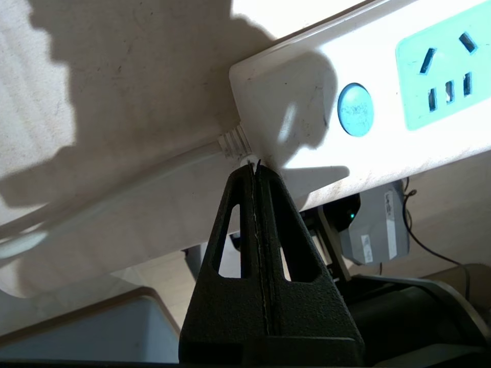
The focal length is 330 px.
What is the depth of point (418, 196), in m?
1.072
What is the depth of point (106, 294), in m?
1.129
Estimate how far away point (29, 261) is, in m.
0.160
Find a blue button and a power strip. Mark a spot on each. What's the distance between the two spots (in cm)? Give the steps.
Blue button: at (354, 104), depth ~ 12.3 cm
Power strip: at (352, 62), depth ~ 11.9 cm
Offset across the image ~ 1.4 cm
Depth offset = 12.3 - 11.9 = 0.4 cm
Distance = sqrt(offset across the image**2 + depth offset**2) = sqrt(1.4**2 + 0.4**2) = 1.5 cm
